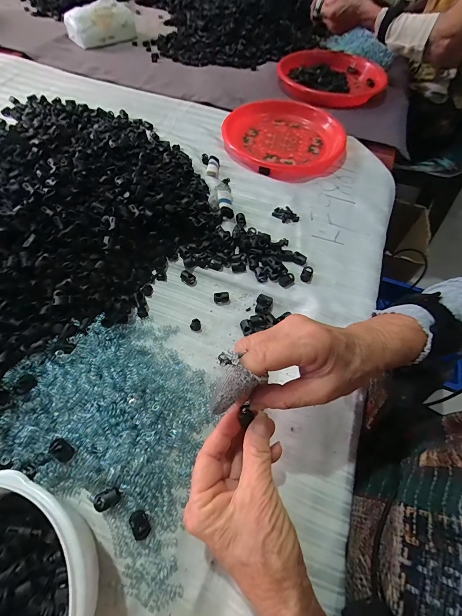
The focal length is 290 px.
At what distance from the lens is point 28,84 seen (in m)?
0.640

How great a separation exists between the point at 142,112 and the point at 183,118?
0.089m

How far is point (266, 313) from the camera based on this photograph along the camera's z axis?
0.367 meters

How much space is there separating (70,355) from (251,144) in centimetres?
47.9

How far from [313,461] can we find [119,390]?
0.658ft

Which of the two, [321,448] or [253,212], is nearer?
[321,448]

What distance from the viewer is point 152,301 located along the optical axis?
1.227ft

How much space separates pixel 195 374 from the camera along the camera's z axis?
12.73 inches

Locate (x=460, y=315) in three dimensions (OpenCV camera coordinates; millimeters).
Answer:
(194, 7, 250)

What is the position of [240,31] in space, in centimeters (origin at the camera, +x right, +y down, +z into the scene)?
(2.2, -64.7, 69.3)

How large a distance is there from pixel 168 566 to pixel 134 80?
892 millimetres

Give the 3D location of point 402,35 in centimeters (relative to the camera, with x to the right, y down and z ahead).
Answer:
(27.8, -44.3, 48.5)

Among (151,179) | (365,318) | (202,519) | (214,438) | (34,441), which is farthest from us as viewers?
(151,179)

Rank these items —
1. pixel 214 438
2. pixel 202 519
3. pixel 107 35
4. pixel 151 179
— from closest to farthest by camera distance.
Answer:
1. pixel 202 519
2. pixel 214 438
3. pixel 151 179
4. pixel 107 35

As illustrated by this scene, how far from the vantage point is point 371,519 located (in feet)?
0.988

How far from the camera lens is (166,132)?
566 mm

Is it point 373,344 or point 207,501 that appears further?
point 373,344

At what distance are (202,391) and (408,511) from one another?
0.719 ft

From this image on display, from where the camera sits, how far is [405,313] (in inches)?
9.92

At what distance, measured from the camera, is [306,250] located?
1.369ft

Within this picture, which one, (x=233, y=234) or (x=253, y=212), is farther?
(x=253, y=212)

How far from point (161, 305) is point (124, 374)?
4.14 inches

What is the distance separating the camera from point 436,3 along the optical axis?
48.2 centimetres
